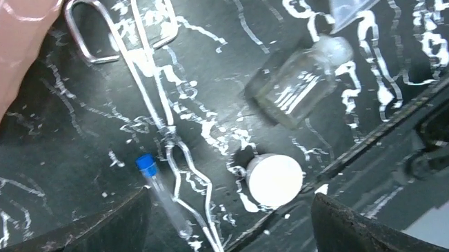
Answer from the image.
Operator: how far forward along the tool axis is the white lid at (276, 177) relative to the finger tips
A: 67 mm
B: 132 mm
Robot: A
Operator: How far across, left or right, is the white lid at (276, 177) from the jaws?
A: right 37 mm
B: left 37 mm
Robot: A
